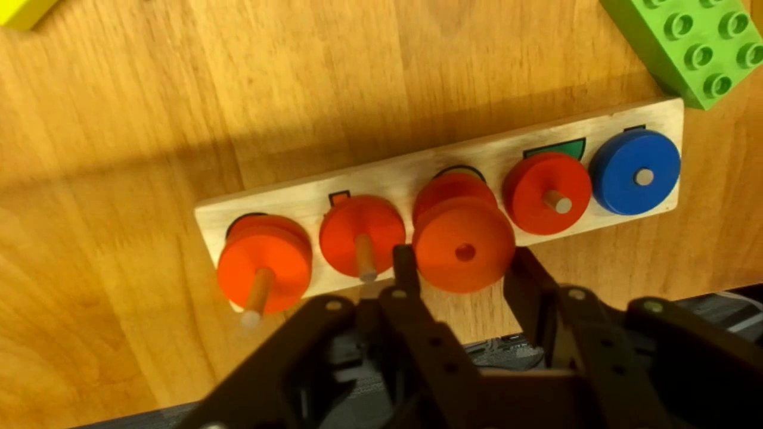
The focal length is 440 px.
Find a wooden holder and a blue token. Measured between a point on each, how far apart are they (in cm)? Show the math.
Wooden holder: at (382, 172), depth ≈ 17.9 cm
Blue token: at (632, 185), depth ≈ 18.3 cm
Offset across the image ≈ 10.4 cm
Depth offset = 18.3 − 17.9 = 0.4 cm
Total distance = √(offset across the image² + depth offset²) = √(10.4² + 0.4²) = 10.4 cm
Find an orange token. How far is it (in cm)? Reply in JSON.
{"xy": [458, 229], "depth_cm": 15.3}
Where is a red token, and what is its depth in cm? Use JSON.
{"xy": [450, 186], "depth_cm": 17.0}
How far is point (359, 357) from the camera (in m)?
0.118
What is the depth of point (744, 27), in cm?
16.6
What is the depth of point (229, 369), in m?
0.225
